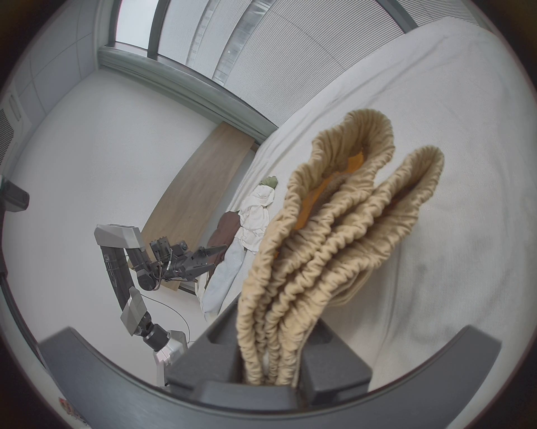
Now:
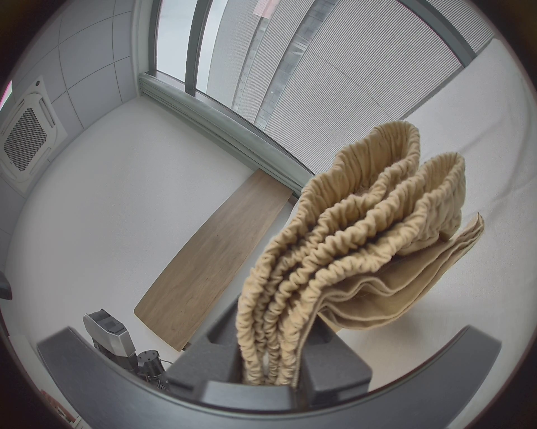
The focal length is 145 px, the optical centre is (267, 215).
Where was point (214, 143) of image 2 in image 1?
[178, 102]
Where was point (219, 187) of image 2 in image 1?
[188, 140]
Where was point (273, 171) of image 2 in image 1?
[236, 122]
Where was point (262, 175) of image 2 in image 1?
[227, 126]
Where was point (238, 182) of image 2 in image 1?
[205, 134]
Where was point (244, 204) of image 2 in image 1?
[213, 151]
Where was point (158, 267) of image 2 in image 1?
[143, 217]
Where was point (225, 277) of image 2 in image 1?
[205, 213]
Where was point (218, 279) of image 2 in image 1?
[200, 215]
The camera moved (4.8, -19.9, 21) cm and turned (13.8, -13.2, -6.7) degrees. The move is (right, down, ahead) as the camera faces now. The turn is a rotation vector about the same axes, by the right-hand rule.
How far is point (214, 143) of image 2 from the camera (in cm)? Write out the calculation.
In image 1: (178, 102)
Lens distortion: too large to triangulate
Depth by eye ~ 130.7 cm
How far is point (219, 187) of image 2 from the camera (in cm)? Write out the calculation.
In image 1: (188, 140)
Lens distortion: too large to triangulate
Depth by eye ~ 117.3 cm
